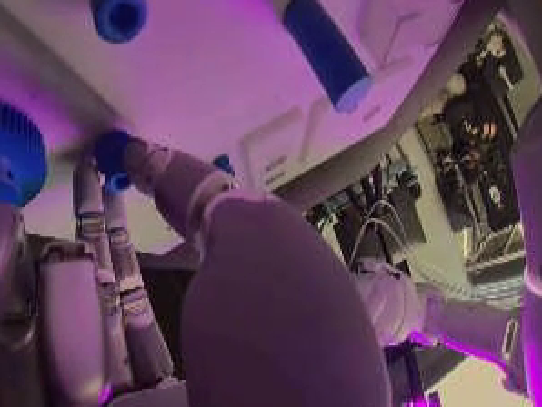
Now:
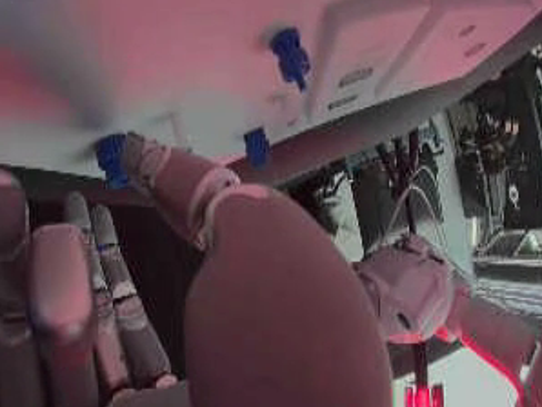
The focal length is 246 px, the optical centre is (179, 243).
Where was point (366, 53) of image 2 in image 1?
[277, 150]
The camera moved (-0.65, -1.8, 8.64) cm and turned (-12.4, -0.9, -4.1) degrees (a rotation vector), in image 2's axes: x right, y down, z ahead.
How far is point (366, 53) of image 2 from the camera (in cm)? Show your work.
Match in image 1: (277, 150)
Lens distortion: too large to triangulate
Depth by eye: about 9.6 cm
